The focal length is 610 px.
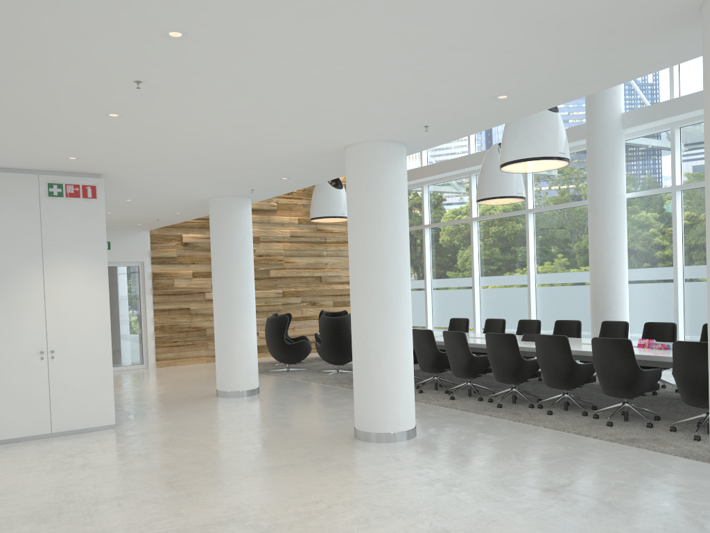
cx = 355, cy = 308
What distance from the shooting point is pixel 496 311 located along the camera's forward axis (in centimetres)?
1427

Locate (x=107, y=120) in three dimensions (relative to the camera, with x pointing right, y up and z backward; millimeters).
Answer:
(-2106, 1602, -5223)

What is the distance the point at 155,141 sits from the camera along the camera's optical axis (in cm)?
600

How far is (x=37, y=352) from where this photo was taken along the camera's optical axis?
707 cm

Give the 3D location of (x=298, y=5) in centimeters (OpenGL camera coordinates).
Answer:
(-30, 161, -326)

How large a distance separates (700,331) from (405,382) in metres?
6.86

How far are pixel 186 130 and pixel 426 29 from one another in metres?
2.82

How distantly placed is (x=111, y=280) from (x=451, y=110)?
33.8 ft

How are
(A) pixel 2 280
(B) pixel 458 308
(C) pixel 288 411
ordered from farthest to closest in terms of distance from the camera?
(B) pixel 458 308 → (C) pixel 288 411 → (A) pixel 2 280

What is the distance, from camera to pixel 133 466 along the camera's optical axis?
5821mm

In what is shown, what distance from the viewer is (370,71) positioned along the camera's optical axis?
4.29 meters

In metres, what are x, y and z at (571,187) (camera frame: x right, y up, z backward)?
(4.43, 2.48, -12.56)

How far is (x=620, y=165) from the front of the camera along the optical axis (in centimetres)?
1098

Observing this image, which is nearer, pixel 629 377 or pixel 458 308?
pixel 629 377

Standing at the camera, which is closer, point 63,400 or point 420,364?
point 63,400

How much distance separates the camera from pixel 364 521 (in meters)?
4.21

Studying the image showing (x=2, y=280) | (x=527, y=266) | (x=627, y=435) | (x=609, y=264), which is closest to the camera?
(x=627, y=435)

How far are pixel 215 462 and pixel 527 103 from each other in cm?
428

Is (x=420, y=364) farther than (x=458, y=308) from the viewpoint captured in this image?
No

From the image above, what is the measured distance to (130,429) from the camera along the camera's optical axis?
24.4 feet

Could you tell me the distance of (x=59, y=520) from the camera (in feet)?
14.6

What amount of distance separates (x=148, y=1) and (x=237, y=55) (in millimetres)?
821

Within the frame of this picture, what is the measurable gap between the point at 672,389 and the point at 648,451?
356 centimetres
